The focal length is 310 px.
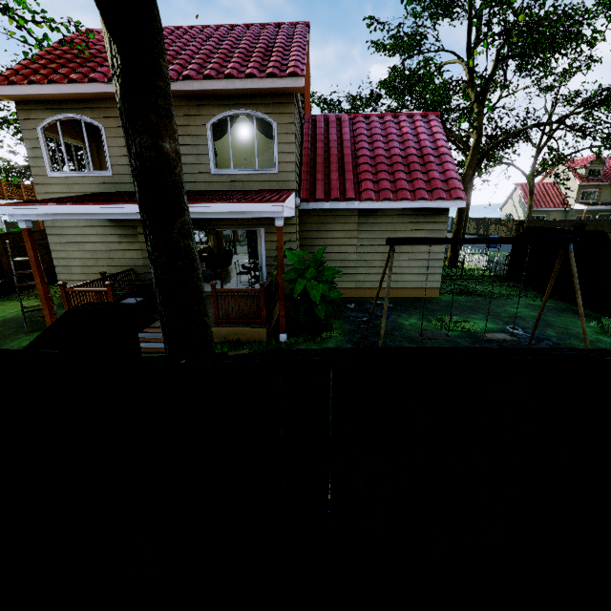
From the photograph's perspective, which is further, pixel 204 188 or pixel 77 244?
pixel 77 244

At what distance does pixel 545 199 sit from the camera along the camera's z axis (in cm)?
4016

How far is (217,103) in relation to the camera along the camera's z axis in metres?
8.52

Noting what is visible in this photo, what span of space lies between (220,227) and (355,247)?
179 inches

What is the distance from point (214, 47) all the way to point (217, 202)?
6.81 meters

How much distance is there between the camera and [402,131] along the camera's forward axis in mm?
11312

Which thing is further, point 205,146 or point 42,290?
point 205,146

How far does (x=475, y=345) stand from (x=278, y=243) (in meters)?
5.04

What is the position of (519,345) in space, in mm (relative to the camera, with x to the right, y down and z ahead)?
(4851, 897, 6914)

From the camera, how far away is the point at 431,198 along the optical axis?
9586mm

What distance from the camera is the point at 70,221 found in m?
9.64

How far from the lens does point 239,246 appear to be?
31.1 meters

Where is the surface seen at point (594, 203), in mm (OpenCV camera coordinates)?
(35804, -12605, 37875)

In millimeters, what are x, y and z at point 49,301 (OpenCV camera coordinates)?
(-6182, -104, 7367)

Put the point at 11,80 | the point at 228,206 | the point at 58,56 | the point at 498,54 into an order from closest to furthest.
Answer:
the point at 228,206, the point at 11,80, the point at 58,56, the point at 498,54

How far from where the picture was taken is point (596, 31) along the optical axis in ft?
35.7

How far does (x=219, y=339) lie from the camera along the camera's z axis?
7.34 m

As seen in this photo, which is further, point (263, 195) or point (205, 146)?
point (205, 146)

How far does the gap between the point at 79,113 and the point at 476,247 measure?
29.5 m

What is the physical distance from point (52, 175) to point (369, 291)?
10733 mm

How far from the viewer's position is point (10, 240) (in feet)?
38.1

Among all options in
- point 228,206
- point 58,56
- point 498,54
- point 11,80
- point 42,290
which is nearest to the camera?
point 228,206

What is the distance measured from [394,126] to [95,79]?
379 inches
